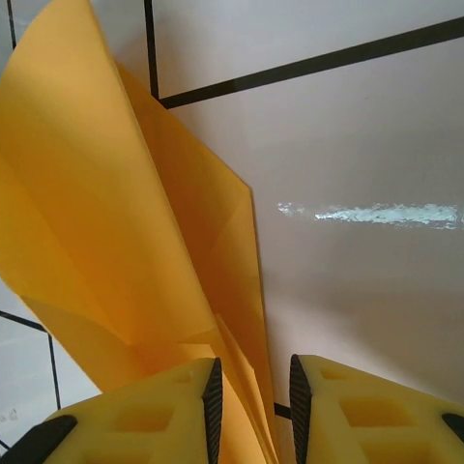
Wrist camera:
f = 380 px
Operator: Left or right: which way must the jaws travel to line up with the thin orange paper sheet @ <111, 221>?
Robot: Left
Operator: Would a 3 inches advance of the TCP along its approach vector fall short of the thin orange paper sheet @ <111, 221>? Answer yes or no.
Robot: No
